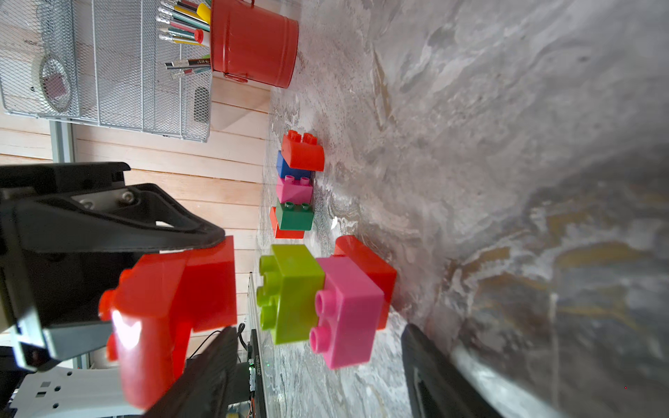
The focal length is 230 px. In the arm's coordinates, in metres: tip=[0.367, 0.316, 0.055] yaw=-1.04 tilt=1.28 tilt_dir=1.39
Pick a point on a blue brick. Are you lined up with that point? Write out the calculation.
Blue brick: pixel (282, 170)
Spot straight below the gripper: (323, 339)
Gap right in the image ≈ -0.126 m
Gap up in the image ≈ 0.112 m
Image right, in the arm's axes = (cos(yaw), sin(yaw)) = (cos(-1.04), sin(-1.04)) = (0.506, -0.862)
Image up, in the arm's axes = (-sin(yaw), cos(yaw)) = (0.862, 0.506)
Move = gap right · image right + gap up · image up = -0.126 · (0.506, -0.862) + 0.112 · (0.862, 0.506) = (0.033, 0.165) m
New position = tip + move = (0.367, 0.316) + (0.033, 0.165) = (0.400, 0.481) m
Length of the move = √(0.033² + 0.165²) = 0.168 m
Lined up (within 0.02 m)? 0.168 ≥ 0.02, so no
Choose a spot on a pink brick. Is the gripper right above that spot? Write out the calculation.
Pink brick: pixel (349, 299)
Spot straight below the gripper: (323, 339)
Gap right in the image ≈ 0.013 m
Gap up in the image ≈ 0.017 m
Image right, in the arm's axes = (cos(yaw), sin(yaw)) = (cos(-1.04), sin(-1.04)) = (0.506, -0.862)
Image up, in the arm's axes = (-sin(yaw), cos(yaw)) = (0.862, 0.506)
Move = gap right · image right + gap up · image up = 0.013 · (0.506, -0.862) + 0.017 · (0.862, 0.506) = (0.021, -0.003) m
New position = tip + move = (0.367, 0.316) + (0.021, -0.003) = (0.388, 0.313) m
Length of the move = √(0.021² + (-0.003)²) = 0.021 m
Lined up (within 0.02 m)? 0.021 ≥ 0.02, so no
